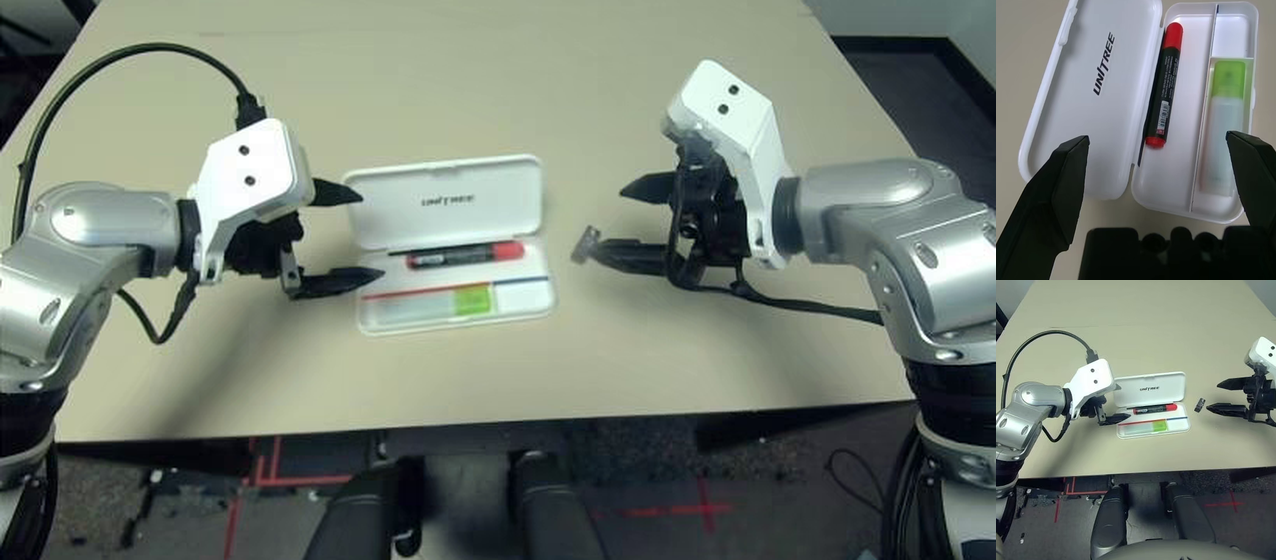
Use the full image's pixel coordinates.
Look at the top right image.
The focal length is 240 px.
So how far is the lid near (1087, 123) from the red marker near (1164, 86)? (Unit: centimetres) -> Approx. 7.7 cm
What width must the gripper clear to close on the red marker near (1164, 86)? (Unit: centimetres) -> Approx. 1.8 cm
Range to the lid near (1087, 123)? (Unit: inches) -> Approx. 6.9 in
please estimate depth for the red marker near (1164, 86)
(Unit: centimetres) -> Approx. 21.1 cm
